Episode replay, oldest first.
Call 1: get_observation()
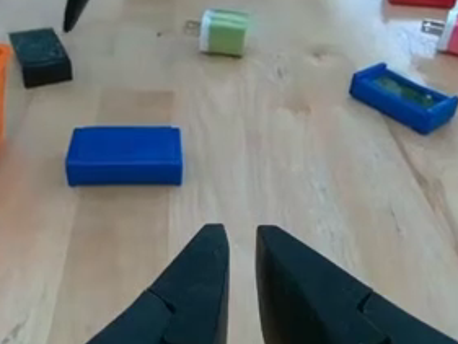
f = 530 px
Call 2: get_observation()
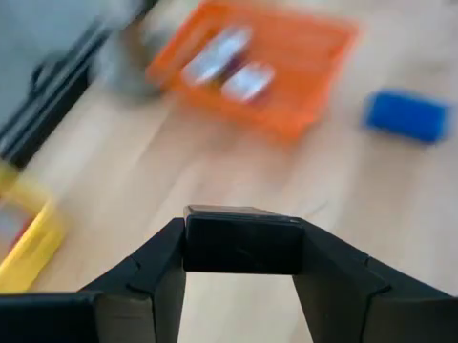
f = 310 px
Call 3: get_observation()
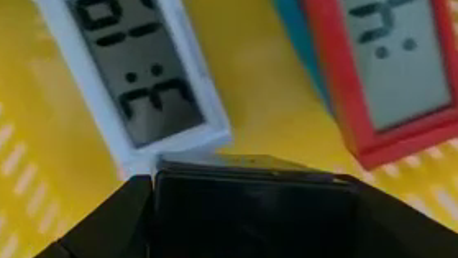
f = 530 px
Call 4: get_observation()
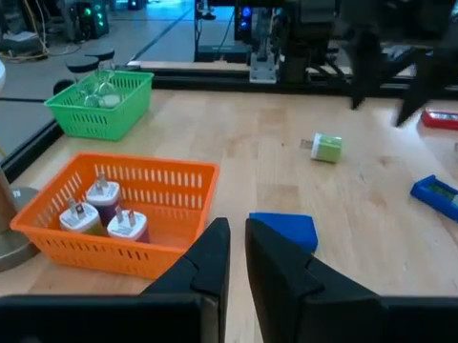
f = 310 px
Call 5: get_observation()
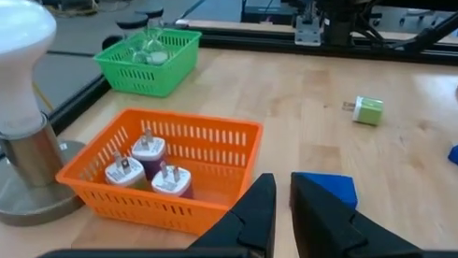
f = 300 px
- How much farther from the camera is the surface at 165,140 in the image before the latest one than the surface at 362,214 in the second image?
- 191 millimeters
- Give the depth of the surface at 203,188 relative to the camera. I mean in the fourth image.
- 309 millimeters
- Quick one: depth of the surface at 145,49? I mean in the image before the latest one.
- 3315 millimeters
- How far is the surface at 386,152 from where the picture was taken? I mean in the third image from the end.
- 144 millimeters
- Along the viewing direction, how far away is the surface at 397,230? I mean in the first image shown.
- 272 millimeters
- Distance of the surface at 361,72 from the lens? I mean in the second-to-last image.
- 372 millimeters
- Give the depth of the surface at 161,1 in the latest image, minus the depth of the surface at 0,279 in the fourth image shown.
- 3464 millimeters
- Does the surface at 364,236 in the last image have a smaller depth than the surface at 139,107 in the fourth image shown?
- yep
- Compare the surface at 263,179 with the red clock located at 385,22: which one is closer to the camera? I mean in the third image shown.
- the surface at 263,179
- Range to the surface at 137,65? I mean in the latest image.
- 427 millimeters
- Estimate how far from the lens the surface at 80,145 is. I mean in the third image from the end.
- 160 millimeters
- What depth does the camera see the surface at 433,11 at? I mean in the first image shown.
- 504 millimeters
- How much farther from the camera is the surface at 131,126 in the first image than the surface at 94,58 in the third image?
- 165 millimeters
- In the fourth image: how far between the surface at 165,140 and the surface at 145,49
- 3249 millimeters
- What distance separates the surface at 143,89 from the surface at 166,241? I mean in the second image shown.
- 262 millimeters
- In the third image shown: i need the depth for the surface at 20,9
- 139 millimeters
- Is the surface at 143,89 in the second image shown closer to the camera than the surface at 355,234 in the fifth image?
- nope
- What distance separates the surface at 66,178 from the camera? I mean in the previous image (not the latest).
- 287 millimeters
